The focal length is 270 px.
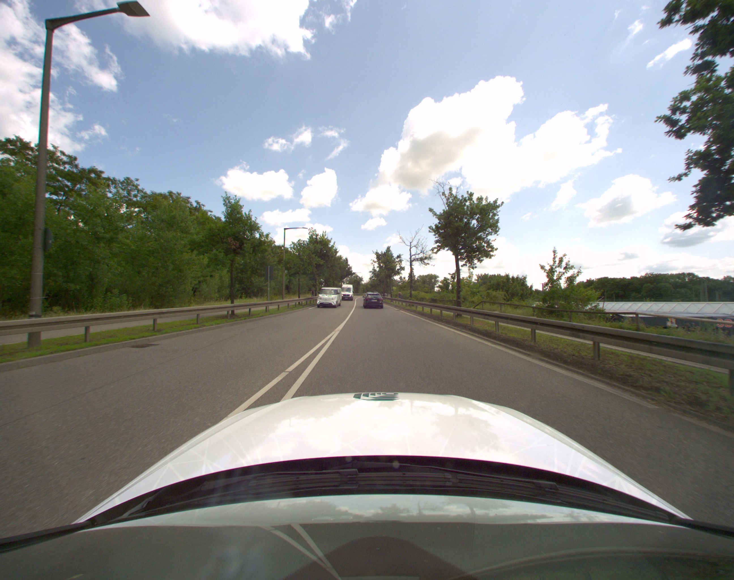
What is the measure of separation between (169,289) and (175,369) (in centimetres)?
1396

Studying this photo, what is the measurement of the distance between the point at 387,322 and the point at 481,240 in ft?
21.8

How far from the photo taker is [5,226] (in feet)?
33.1

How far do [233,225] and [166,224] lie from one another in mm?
7151

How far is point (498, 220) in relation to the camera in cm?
1409

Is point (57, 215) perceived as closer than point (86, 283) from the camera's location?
Yes

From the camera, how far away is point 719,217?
4.99m

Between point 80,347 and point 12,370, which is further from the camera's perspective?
point 80,347

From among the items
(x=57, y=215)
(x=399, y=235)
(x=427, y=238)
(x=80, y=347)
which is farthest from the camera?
(x=427, y=238)

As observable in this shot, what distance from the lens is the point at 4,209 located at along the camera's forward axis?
990 centimetres

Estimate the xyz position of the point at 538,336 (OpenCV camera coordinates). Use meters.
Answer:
(5.22, 1.49, 8.64)

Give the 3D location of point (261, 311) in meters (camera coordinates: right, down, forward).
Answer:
(-7.23, 1.49, 18.01)

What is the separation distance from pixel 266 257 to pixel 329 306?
35.8 feet

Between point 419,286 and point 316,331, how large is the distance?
159 feet

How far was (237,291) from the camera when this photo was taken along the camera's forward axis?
30.3 metres

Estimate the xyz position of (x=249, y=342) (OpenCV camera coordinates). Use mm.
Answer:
(-3727, 1627, 8325)

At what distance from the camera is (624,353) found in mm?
6294

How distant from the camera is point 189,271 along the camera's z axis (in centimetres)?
1792

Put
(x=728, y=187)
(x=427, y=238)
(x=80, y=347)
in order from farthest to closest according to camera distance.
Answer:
1. (x=427, y=238)
2. (x=80, y=347)
3. (x=728, y=187)

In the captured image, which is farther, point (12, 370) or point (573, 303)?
point (573, 303)

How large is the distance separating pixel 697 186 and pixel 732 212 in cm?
68

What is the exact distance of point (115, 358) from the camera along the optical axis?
647 cm

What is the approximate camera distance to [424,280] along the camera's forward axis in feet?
222
